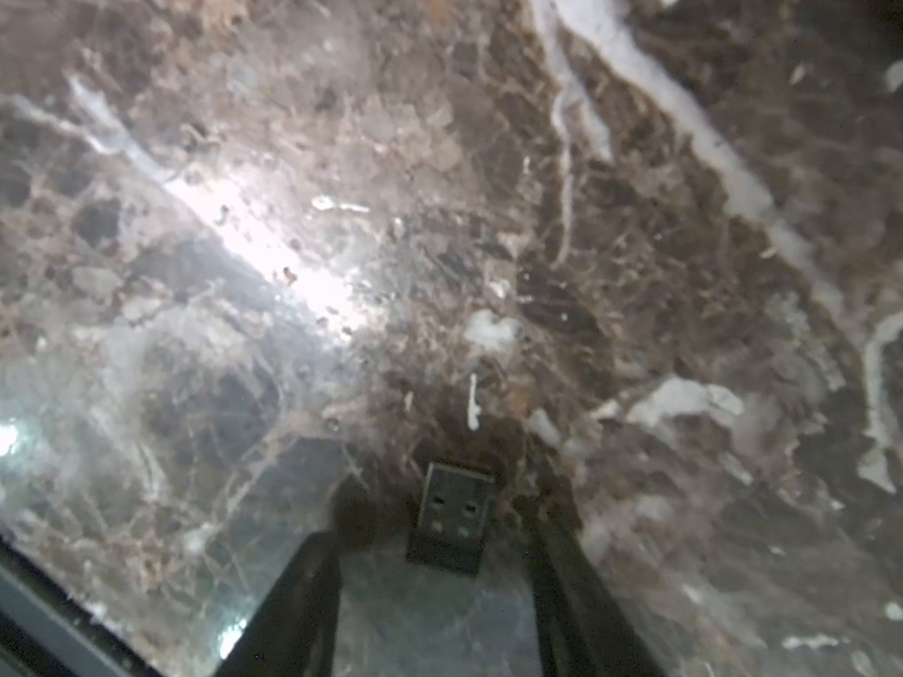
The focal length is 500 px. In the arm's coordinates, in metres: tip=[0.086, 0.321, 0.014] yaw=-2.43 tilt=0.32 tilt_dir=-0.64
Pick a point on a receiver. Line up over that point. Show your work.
Receiver: pixel (450, 517)
Where the gripper would land: (439, 555)
Error right in the picture ≈ 0.002 m
Error up in the picture ≈ 0.007 m
Picture right, in the arm's axes = (cos(yaw), sin(yaw)) = (cos(-2.43), sin(-2.43)) = (-0.757, -0.653)
Picture up, in the arm's axes = (-sin(yaw), cos(yaw)) = (0.653, -0.757)
Move = error right · picture right + error up · picture up = 0.002 · (-0.757, -0.653) + 0.007 · (0.653, -0.757) = (0.003, -0.007) m
Goal = tip + move = (0.086, 0.321) + (0.003, -0.007) = (0.089, 0.314) m
Length of the move = √(0.003² + (-0.007)²) = 0.008 m
Lined up before the move (within 0.02 m)? 0.008 < 0.02, so yes
